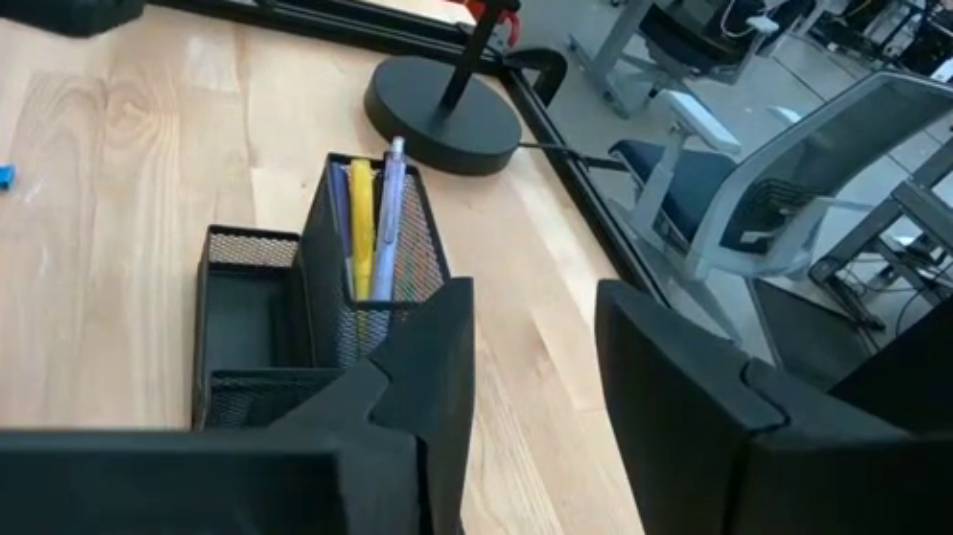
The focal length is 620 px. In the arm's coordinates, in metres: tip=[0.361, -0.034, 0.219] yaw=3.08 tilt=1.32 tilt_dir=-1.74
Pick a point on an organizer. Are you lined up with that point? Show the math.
Organizer: at (286, 330)
Going straight down, the gripper lands: below the image
Offset right in the image ≈ -0.036 m
Offset up in the image ≈ 0.161 m
Image right, in the arm's axes = (cos(yaw), sin(yaw)) = (cos(3.08), sin(3.08)) = (-0.998, 0.062)
Image up, in the arm's axes = (-sin(yaw), cos(yaw)) = (-0.062, -0.998)
Move = offset right * image right + offset up * image up = -0.036 * (-0.998, 0.062) + 0.161 * (-0.062, -0.998) = (0.026, -0.163) m
New position = tip + move = (0.361, -0.034) + (0.026, -0.163) = (0.387, -0.197) m
Distance to move = sqrt(0.026^2 + (-0.163)^2) = 0.165 m
Lined up (within 0.02 m)? 0.165 >= 0.02, so no
